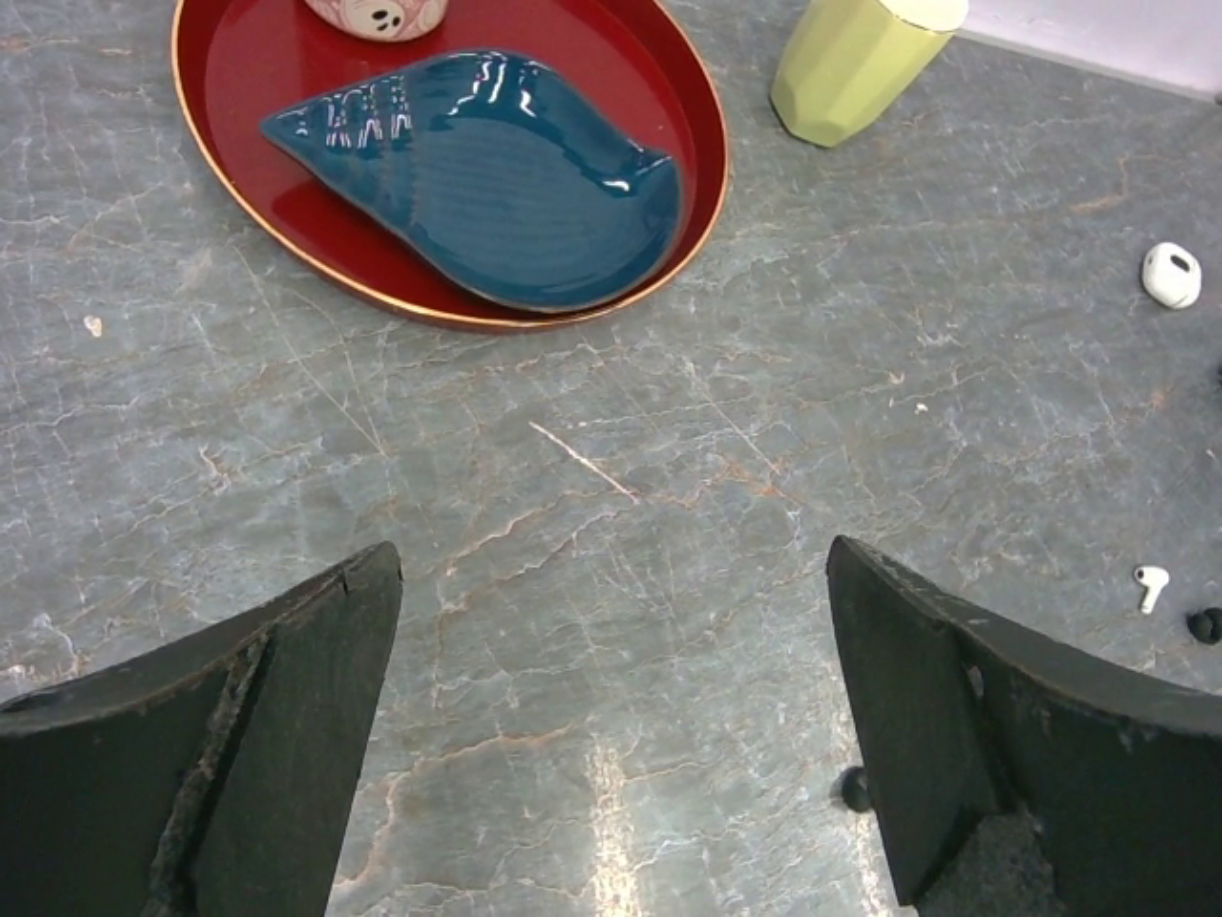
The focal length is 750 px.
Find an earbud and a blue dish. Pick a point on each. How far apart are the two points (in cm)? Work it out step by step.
Earbud: pixel (1152, 577), depth: about 48.7 cm
Blue dish: pixel (468, 151), depth: about 40.5 cm
Difference across the image: about 49.6 cm
Depth difference = 48.7 - 40.5 = 8.2 cm
Distance = sqrt(difference across the image^2 + depth difference^2) = sqrt(49.6^2 + 8.2^2) = 50.3 cm
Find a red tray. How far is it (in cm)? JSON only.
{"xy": [249, 56], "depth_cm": 39.5}
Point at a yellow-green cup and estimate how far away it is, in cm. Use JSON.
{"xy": [854, 52], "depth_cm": 44.4}
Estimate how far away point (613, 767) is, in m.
0.342
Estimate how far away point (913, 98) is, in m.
0.584
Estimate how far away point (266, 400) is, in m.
0.345
